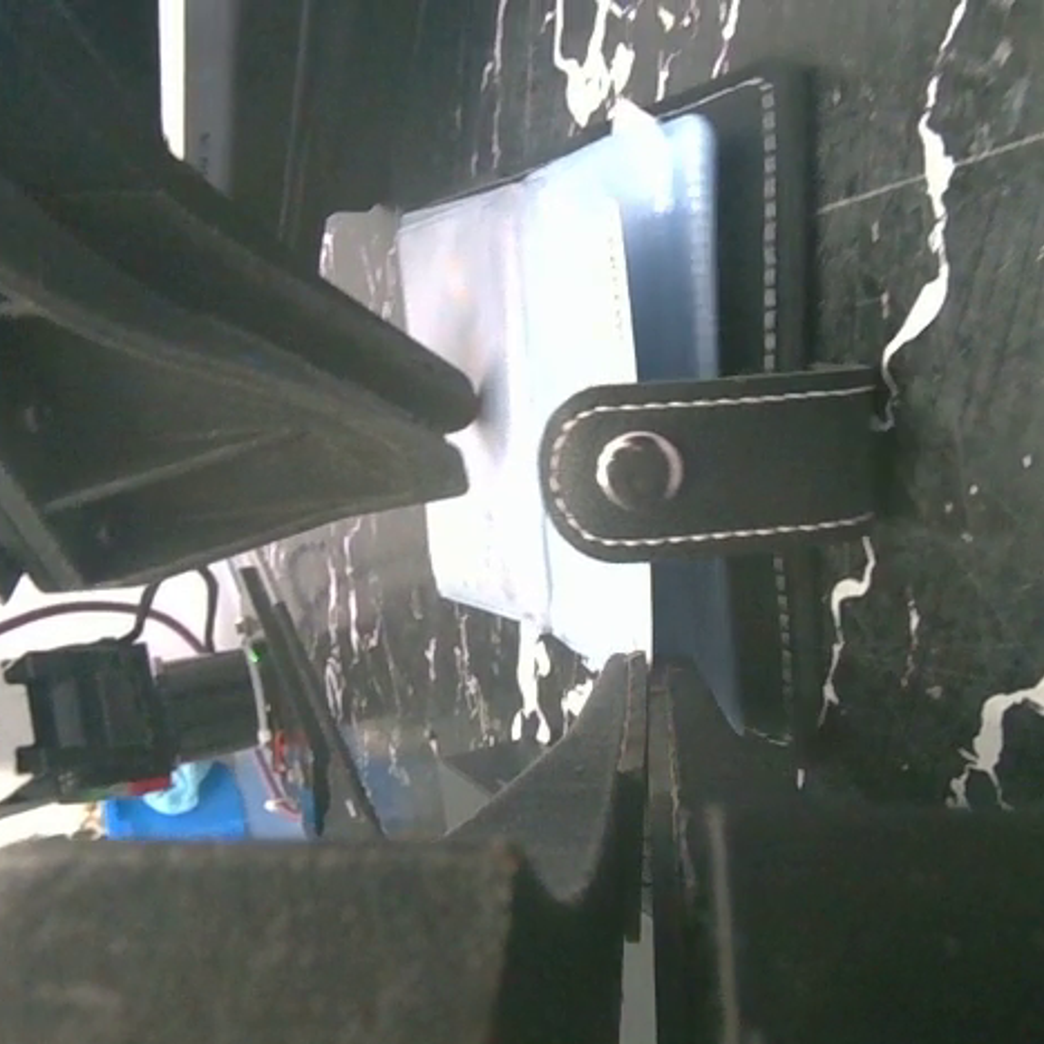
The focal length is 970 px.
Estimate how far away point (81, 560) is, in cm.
18.1
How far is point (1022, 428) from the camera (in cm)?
10.9
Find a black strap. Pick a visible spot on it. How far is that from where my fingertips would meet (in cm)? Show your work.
Where the fingertips would meet: at (653, 670), depth ≈ 14.9 cm
Black strap: at (694, 468), depth ≈ 12.4 cm
Ahead = object depth − fingertip depth = 12.4 − 14.9 = -2.5 cm
Right of the fingertips ≈ 0.5 cm
Down from the fingertips ≈ -2.9 cm
Distance = √(ahead² + right² + down²) = √((-2.5)² + 0.5² + (-2.9)²) = 3.9 cm
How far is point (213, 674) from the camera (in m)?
0.569
